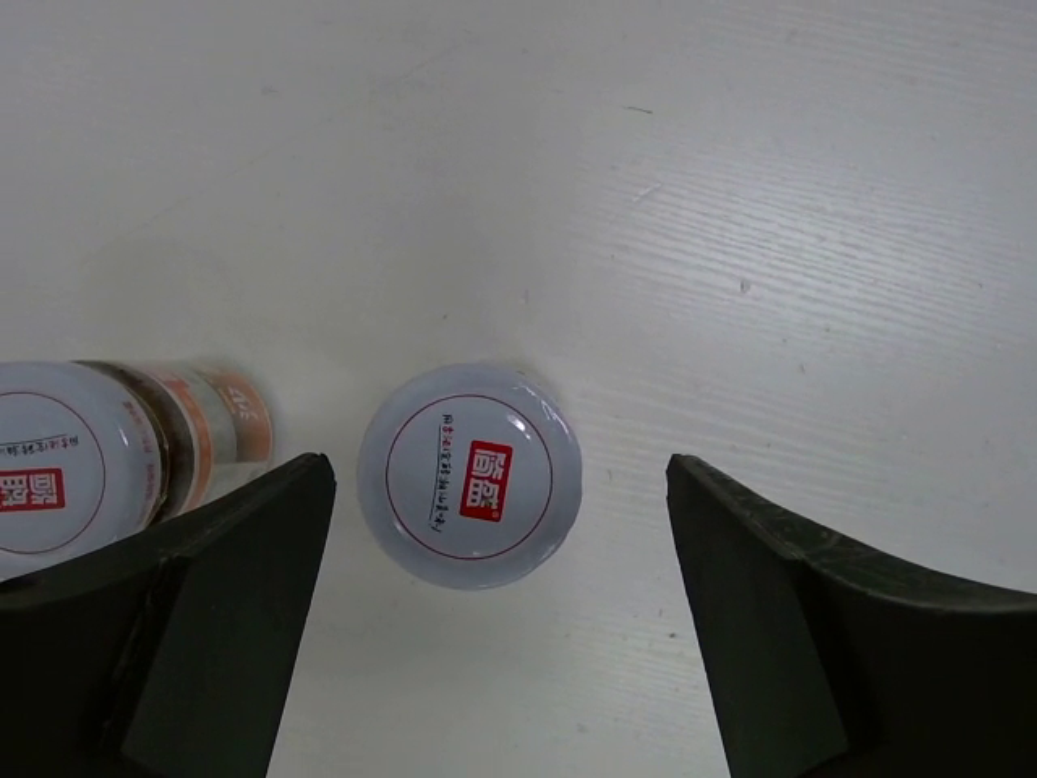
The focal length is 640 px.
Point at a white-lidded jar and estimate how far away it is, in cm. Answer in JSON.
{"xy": [470, 470], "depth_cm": 16.7}
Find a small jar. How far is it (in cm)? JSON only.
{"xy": [114, 446], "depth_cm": 17.0}
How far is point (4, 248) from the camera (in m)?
0.261
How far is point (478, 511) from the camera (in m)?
0.167
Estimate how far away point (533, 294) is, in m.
0.258
